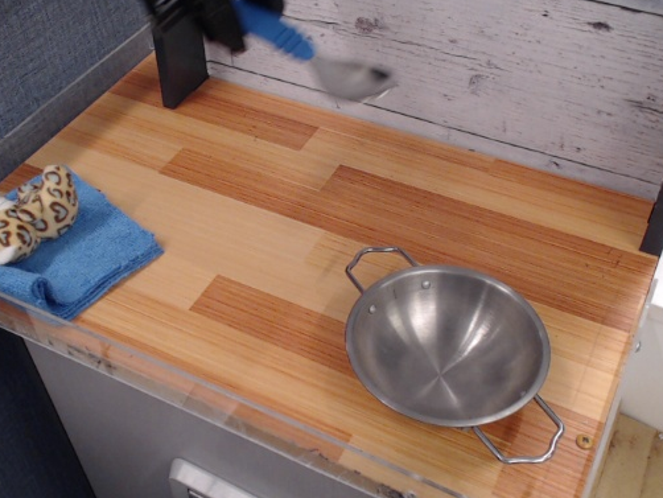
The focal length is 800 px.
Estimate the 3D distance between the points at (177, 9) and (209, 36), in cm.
4.2
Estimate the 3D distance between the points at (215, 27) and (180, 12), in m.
0.02
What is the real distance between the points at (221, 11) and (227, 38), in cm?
1.7
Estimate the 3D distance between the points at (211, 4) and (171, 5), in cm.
2.1
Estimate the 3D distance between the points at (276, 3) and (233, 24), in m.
0.03
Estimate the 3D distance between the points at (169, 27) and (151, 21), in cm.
0.9
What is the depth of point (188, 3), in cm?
40.6
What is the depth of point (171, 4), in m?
0.40
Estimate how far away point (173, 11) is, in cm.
40.1
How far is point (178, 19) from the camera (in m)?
0.41
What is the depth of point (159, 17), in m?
0.40
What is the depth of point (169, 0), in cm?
40.2
